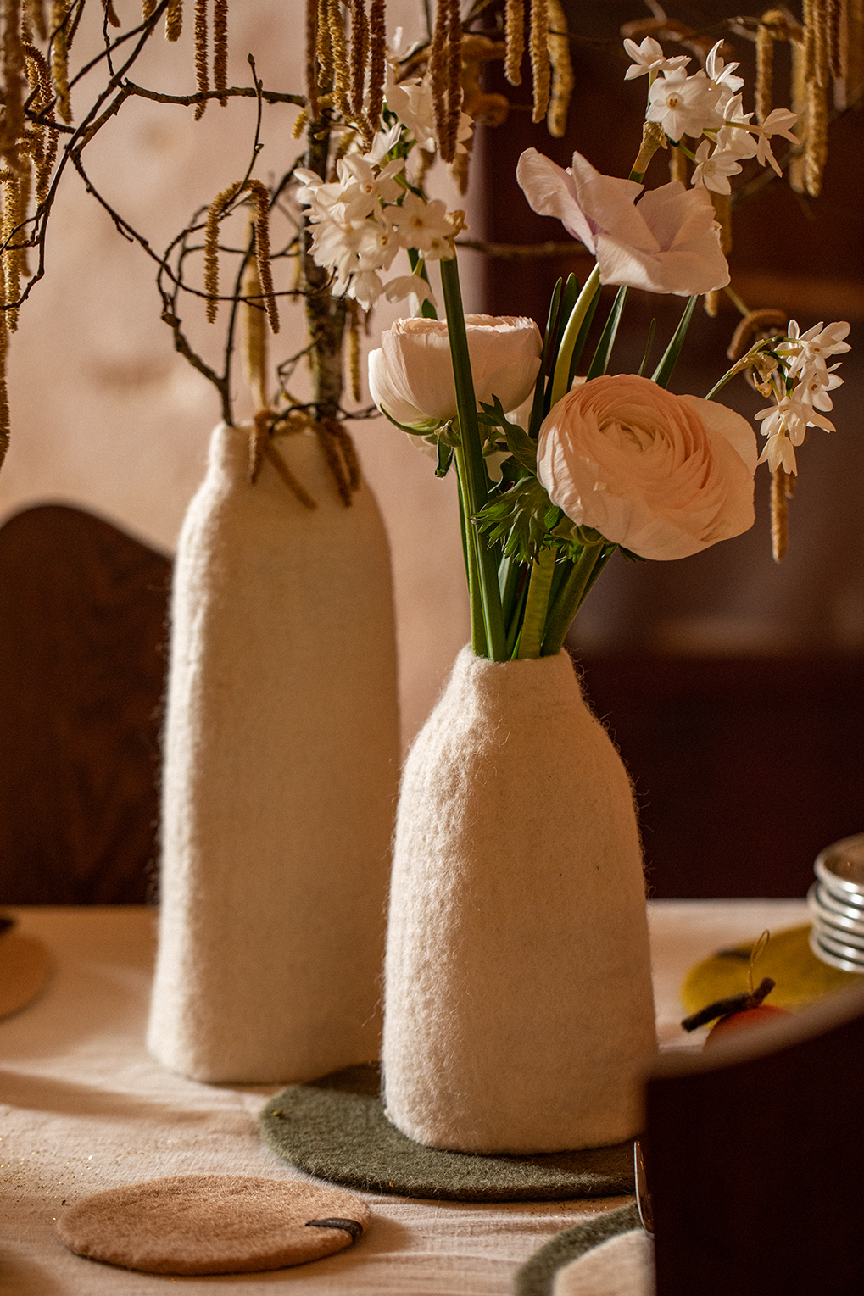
For the white felted wool vase at (278, 778), the width is 10.5cm.
Between the beige felt coaster at (213, 1224) and the green felt trivet at (410, 1168), the one that would be longer end to end is the green felt trivet.
The green flower stem at (471, 470) measures 0.9cm across.
The estimated distance from the red fruit at (745, 1020) to the beige felt coaster at (213, 1224) is 22.3cm.
Along the camera's viewing axis, the white felted wool vase at (278, 778) is 84.4cm out.
Physically, the white felted wool vase at (278, 778) is about 28.8cm in length.
The range from the camera to the green flower stem at (471, 470) is 74.6cm.
